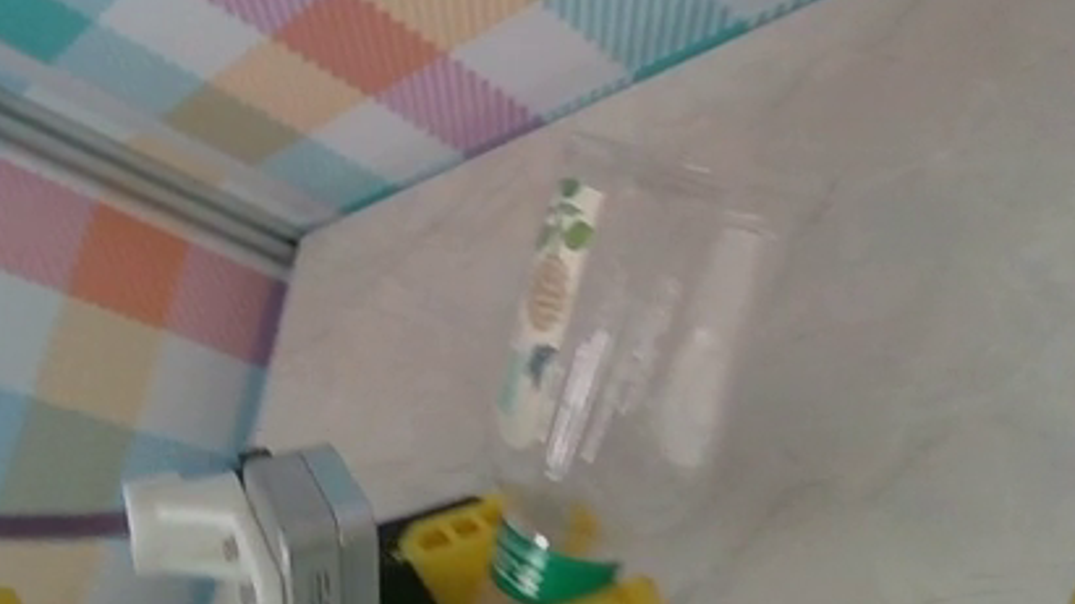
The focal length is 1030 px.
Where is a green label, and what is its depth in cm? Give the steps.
Position in the image: (534, 576)
Endpoints: (495, 556), (596, 593)
Apparent size = sqrt((596 - 495)**2 + (593 - 556)**2) = 108 px
Actual size ~ 3.2 cm
Distance from the camera = focal length * actual size / apparent size = 1030 * 3.2 / 108 = 30.5 cm
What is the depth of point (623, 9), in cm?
62.2
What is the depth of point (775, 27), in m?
0.578
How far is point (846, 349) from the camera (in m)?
0.462
